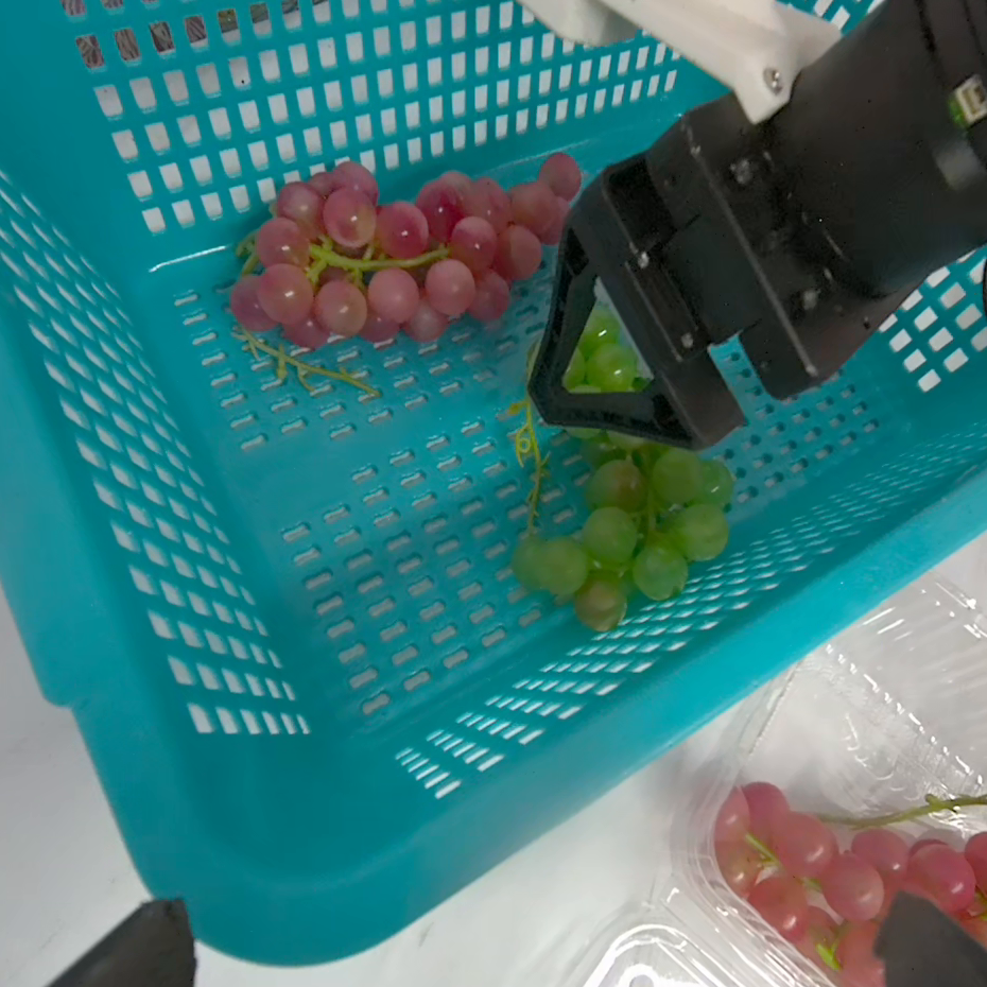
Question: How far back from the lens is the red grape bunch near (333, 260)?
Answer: 25.6 cm

